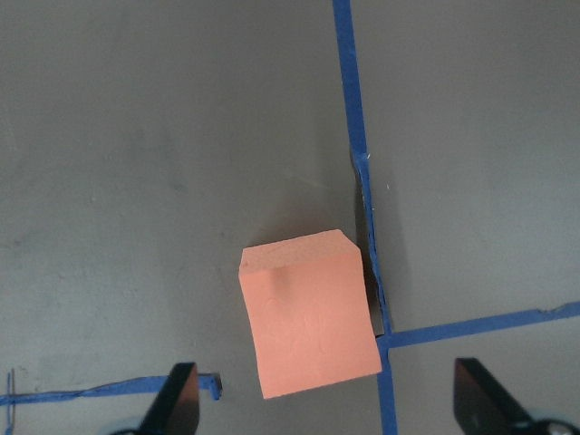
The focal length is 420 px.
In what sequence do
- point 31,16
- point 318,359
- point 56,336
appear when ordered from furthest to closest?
point 56,336 → point 31,16 → point 318,359

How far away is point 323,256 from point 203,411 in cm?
14.2

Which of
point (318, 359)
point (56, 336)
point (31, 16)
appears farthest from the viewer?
point (56, 336)

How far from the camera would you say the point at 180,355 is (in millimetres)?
256

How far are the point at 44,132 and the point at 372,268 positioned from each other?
0.664 ft

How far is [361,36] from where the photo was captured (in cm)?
23.7

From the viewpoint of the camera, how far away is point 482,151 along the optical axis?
252 millimetres

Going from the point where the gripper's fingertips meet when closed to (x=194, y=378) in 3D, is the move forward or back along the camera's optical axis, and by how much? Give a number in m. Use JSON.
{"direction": "back", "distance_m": 0.019}

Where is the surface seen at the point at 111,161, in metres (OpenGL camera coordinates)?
(-0.101, 0.032, -0.236)

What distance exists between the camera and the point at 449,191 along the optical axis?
0.25 metres

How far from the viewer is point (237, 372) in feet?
0.85

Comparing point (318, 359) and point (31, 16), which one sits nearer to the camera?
point (318, 359)

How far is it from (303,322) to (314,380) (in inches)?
1.16

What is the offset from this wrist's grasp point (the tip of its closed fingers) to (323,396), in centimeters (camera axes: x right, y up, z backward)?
(0.9, -5.5, -10.7)

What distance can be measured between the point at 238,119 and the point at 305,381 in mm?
144

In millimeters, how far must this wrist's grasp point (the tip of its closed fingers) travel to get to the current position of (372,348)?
48

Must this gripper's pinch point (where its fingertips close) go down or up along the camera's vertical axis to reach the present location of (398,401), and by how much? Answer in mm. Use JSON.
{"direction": "down", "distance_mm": 60}

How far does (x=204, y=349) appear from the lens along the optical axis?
256 mm

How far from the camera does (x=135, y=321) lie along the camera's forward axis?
25.1 centimetres

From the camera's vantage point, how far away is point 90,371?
9.95 inches

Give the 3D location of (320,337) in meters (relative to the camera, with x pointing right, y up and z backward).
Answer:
(0.014, -0.056, -0.198)

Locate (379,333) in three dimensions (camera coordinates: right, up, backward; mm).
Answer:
(55, -72, -264)

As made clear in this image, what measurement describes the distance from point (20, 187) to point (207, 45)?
0.13m

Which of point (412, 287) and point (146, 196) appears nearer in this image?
point (146, 196)

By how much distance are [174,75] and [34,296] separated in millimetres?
151

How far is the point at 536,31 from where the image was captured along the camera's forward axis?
0.24 meters
